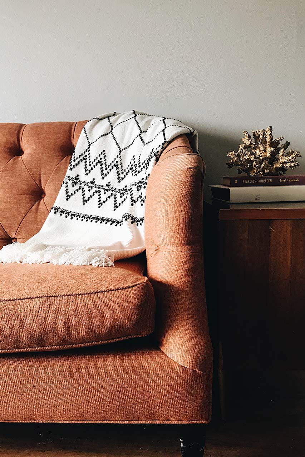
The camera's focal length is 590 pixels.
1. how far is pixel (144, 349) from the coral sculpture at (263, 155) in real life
approx 0.73 metres
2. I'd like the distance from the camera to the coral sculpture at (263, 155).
Around 1.72 metres.
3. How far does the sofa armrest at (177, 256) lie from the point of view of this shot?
Estimated at 1.32 metres.
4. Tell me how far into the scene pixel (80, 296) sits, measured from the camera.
1.26 metres.
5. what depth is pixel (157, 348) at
The depth is 1.30 metres.
